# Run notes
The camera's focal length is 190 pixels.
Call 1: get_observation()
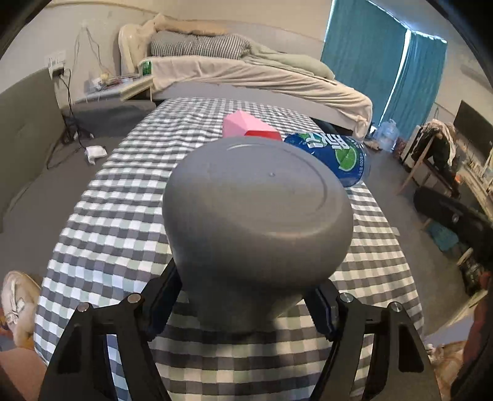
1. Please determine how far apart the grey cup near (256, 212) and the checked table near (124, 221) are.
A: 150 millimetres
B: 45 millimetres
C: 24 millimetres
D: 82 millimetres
A
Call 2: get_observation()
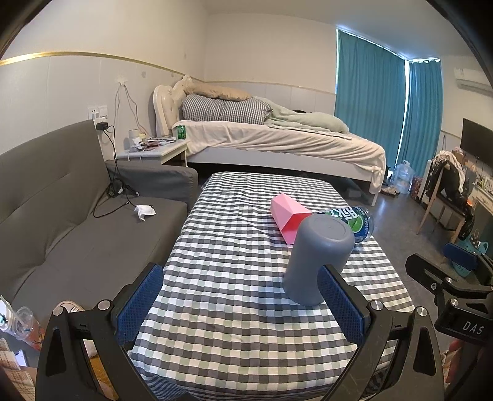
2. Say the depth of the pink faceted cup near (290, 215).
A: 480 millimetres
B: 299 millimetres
B
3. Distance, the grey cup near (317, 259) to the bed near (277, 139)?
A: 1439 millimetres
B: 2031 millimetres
A
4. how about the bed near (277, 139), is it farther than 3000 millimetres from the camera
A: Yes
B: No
B
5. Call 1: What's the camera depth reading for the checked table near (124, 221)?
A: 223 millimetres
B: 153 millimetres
B
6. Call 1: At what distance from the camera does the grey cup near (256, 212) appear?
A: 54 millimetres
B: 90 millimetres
A
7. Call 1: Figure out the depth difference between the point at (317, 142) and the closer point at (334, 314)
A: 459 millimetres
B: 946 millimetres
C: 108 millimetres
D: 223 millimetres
C
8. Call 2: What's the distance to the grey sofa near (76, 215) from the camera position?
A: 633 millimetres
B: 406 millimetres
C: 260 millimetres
A
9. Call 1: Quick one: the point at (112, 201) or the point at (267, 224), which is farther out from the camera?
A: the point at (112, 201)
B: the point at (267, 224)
A
